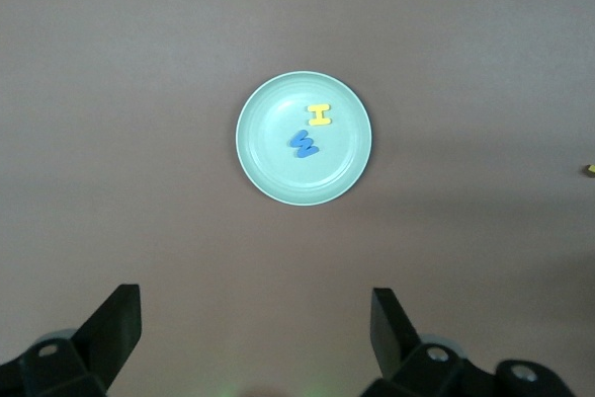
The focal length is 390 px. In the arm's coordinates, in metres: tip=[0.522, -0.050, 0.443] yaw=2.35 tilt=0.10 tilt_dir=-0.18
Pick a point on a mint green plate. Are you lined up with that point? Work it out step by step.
Mint green plate: at (296, 175)
Where the gripper would land: (298, 157)
Offset right in the image ≈ -0.003 m
Offset up in the image ≈ -0.028 m
Image right, in the arm's axes = (cos(yaw), sin(yaw)) = (cos(2.35), sin(2.35)) = (-0.703, 0.711)
Image up, in the arm's axes = (-sin(yaw), cos(yaw)) = (-0.711, -0.703)
Move = offset right × image right + offset up × image up = -0.003 × (-0.703, 0.711) + (-0.028) × (-0.711, -0.703) = (0.022, 0.018) m
Target = tip + move = (0.522, -0.050) + (0.022, 0.018) = (0.544, -0.032) m
Length of the move = √(0.022² + 0.018²) = 0.028 m
Lined up (within 0.02 m)? 0.028 ≥ 0.02, so no
